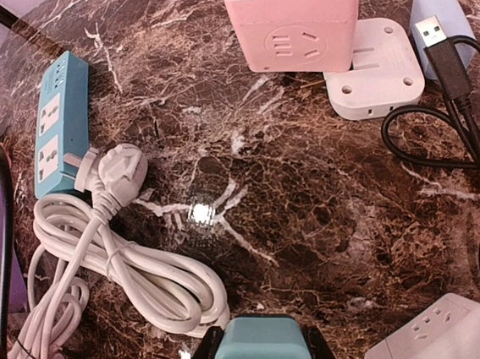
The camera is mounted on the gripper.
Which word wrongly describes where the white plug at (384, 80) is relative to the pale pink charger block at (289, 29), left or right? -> left
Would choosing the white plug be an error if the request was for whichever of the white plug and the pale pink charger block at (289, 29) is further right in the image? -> no
